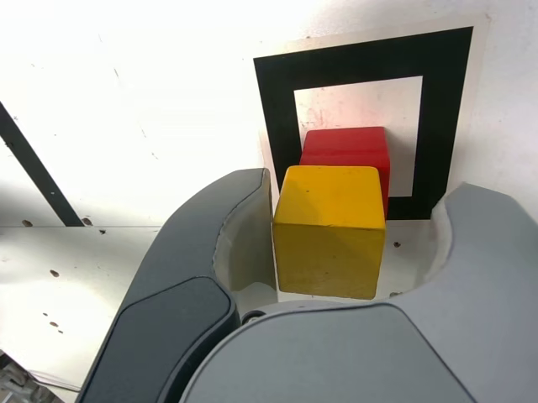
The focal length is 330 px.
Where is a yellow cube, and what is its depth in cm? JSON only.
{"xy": [316, 226], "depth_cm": 11.3}
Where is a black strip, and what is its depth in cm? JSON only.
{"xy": [13, 138], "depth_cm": 22.5}
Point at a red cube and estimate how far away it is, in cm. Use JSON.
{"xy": [354, 146], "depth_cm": 15.8}
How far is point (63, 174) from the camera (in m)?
0.237
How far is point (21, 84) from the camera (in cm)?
19.8
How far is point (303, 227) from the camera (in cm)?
11.4
